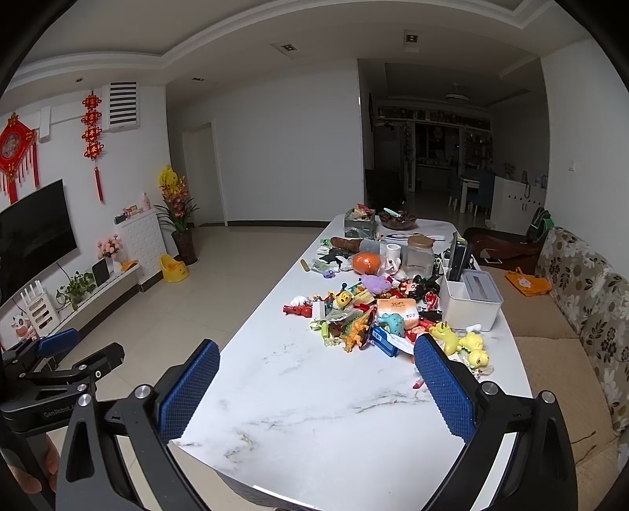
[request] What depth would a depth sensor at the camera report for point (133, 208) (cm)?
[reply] 207
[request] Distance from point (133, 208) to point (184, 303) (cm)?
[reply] 130
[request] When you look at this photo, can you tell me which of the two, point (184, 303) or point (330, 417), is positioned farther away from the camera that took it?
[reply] point (184, 303)
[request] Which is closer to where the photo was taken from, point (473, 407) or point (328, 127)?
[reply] point (473, 407)
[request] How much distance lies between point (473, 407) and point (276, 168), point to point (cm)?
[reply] 372
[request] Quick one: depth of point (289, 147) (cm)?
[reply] 315
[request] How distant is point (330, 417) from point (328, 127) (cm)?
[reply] 335
